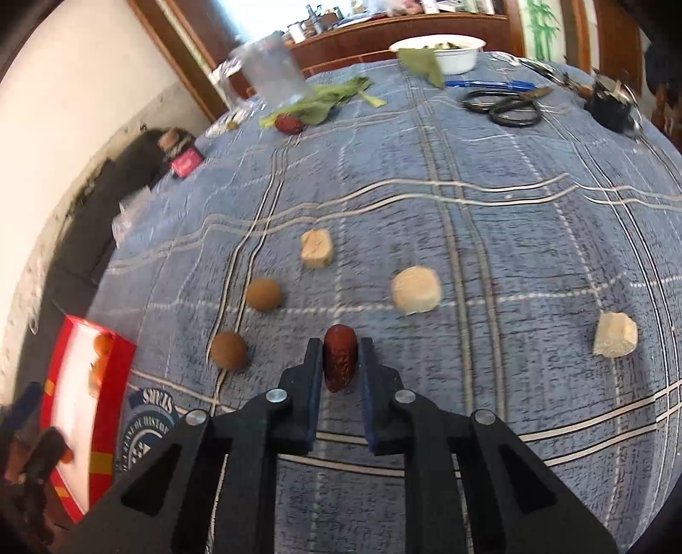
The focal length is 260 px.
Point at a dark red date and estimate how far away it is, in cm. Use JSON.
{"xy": [339, 347], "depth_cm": 11.7}
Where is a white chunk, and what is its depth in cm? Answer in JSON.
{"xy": [415, 287], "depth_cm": 12.4}
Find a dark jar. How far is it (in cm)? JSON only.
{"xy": [183, 156], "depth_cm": 34.9}
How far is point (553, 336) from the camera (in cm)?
9.5
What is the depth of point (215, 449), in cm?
6.1
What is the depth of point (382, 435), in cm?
6.5
